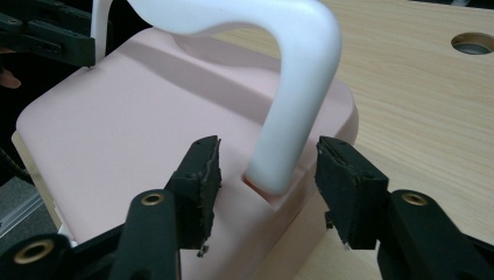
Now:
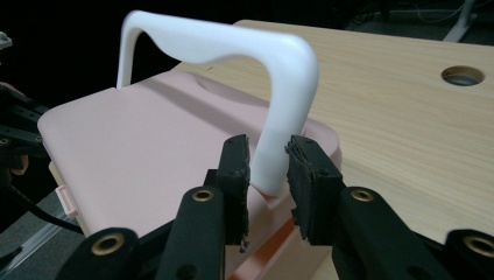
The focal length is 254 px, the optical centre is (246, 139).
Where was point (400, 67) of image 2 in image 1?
[405, 33]
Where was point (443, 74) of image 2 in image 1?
[453, 41]
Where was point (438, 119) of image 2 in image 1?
[446, 91]
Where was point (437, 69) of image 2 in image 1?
[447, 36]
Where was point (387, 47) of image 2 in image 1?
[391, 11]
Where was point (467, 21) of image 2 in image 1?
out of view
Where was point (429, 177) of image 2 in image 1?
[434, 154]
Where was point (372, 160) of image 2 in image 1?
[372, 134]
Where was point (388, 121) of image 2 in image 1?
[391, 92]
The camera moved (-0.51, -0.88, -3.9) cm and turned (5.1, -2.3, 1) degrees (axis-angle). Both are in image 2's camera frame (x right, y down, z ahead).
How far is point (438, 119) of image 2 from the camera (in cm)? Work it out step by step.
In image 1: (446, 91)
Lens distortion: small
Without the rotation = (446, 91) rotated by (-5.1, 2.3, -1) degrees = (459, 109)
Disparity in x = 459 - 438 = 21 px
Pixels from centre = 459 - 246 = 213 px
Depth = (focal length * move right - pixels from centre * move ahead) / disparity = (254 * (-0.51) - 213 * (-3.9)) / 21 = (-129.54 - (-830.7)) / 21 = 701.16 / 21 = 33.4 cm
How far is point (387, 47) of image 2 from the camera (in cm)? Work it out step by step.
In image 1: (391, 11)
Lens distortion: small
Without the rotation = (391, 11) rotated by (-5.1, 2.3, -1) degrees = (397, 33)
Disparity in y = 33 - 47 = -14 px
Pixels from centre = 33 - 139 = -106 px
Depth = (focal length * move down - pixels from centre * move ahead) / disparity = (254 * (-0.88) - (-106) * (-3.9)) / (-14) = (-223.52 - 413.4) / (-14) = -636.92 / (-14) = 45.5 cm
